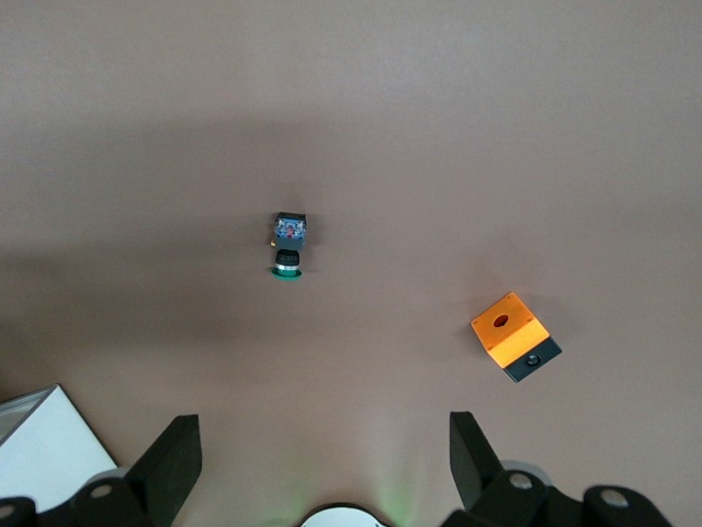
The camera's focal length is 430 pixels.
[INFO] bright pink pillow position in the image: Bright pink pillow not found.
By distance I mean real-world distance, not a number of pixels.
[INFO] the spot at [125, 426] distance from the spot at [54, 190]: 14.2 inches.
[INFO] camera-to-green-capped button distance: 20.4 inches.
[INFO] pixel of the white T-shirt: White T-shirt not visible.
